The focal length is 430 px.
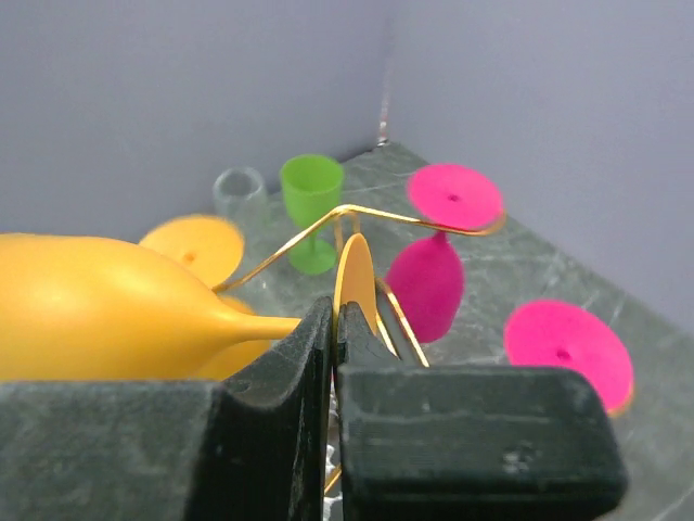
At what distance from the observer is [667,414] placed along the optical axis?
54.3 cm

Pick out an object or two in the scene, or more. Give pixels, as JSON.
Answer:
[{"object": "orange wine glass", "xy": [98, 320]}, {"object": "wine glass rack", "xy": [342, 208]}, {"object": "clear glass", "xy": [240, 193]}]

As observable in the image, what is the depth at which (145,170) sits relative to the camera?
0.632 m

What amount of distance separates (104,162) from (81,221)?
0.099 meters

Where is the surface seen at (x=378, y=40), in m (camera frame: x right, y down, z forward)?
(0.044, -0.400, 0.784)

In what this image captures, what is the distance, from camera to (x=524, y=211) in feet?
2.493

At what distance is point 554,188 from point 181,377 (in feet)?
2.213

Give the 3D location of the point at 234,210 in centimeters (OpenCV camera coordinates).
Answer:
(-14.5, -5.7, 51.4)

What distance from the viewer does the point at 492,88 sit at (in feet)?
2.282

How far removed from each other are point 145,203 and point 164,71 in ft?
0.671

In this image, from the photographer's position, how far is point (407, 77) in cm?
82.4

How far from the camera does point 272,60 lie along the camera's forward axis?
2.175 ft

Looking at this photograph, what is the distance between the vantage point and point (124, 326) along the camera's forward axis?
159mm

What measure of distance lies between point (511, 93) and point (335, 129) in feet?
1.100

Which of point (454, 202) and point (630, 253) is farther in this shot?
point (630, 253)

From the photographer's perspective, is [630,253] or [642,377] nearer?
[642,377]

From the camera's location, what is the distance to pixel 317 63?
2.374 ft

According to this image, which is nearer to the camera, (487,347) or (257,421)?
(257,421)
